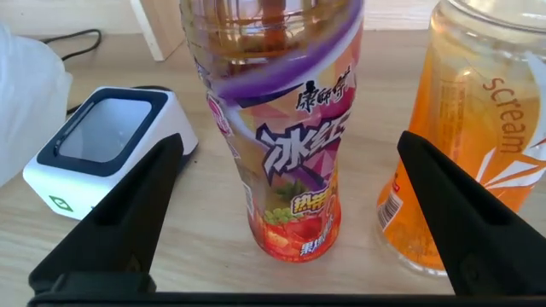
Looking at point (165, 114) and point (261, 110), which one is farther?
point (165, 114)

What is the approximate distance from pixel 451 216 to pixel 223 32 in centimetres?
8.9

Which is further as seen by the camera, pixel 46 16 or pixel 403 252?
pixel 46 16

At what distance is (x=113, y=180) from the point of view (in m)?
0.193

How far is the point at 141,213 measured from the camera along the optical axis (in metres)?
0.082

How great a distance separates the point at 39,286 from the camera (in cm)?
6.0

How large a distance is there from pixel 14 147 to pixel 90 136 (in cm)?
9.5

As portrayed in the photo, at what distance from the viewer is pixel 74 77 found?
44.6 cm

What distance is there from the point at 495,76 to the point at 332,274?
0.139 m

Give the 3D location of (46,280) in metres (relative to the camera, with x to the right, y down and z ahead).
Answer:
(-0.049, 0.028, 0.060)

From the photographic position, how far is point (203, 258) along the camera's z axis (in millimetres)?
197

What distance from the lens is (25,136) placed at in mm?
267

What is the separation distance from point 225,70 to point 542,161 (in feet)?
0.378

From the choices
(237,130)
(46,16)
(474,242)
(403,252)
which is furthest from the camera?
(46,16)

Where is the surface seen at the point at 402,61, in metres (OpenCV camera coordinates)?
(0.144, -0.101, 0.305)

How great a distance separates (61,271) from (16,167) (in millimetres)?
282

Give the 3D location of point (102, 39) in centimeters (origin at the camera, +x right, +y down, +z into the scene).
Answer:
(-32.4, -21.9, 53.1)

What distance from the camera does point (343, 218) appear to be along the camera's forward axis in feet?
0.664

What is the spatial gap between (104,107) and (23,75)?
0.334 ft

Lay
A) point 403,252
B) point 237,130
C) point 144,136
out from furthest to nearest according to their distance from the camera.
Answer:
point 144,136
point 403,252
point 237,130

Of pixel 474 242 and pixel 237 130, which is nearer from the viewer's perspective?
pixel 474 242

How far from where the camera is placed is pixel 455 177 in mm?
91

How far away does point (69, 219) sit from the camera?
23.7 cm
